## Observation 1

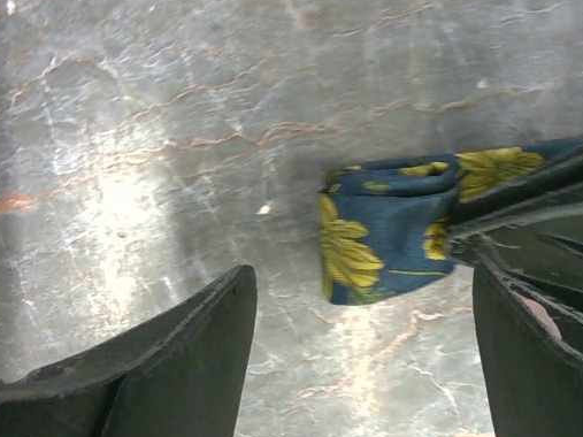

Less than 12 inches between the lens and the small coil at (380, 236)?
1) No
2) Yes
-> 2
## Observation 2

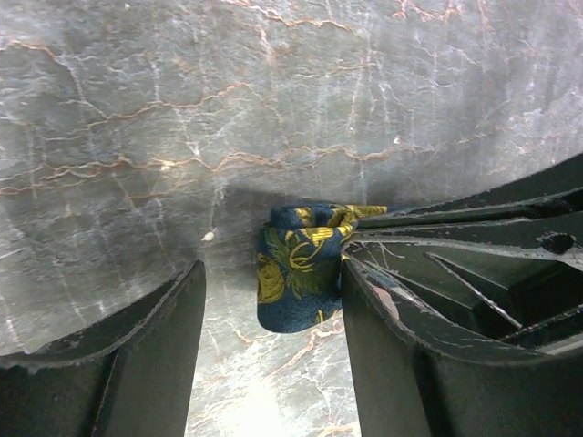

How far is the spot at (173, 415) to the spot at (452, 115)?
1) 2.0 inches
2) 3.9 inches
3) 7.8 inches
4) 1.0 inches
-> 3
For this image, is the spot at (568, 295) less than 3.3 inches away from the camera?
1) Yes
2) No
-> 2
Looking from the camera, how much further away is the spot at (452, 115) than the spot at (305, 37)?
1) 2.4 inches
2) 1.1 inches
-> 1
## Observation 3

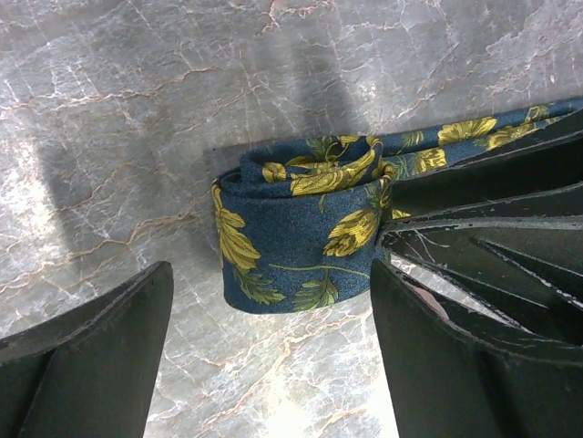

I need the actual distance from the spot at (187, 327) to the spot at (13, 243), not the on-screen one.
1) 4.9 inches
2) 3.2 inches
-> 2
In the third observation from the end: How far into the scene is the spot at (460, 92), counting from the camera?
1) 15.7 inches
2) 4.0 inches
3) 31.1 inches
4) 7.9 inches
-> 4
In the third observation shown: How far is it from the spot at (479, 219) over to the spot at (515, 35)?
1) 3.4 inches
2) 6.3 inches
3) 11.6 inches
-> 2
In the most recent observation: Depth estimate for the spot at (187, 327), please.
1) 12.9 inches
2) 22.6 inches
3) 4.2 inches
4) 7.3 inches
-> 4
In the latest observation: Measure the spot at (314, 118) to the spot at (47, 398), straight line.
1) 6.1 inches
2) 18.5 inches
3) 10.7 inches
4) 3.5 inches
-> 1
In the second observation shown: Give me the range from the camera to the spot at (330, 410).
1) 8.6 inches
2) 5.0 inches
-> 1
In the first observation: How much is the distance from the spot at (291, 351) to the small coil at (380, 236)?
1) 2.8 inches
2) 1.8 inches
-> 1
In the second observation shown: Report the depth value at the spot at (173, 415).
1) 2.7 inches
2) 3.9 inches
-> 2
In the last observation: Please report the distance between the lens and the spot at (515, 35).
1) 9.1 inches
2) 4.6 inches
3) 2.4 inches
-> 1
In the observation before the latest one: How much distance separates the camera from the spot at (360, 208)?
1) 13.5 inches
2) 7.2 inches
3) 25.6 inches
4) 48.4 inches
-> 2
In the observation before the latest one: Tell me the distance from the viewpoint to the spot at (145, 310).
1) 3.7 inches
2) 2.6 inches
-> 1
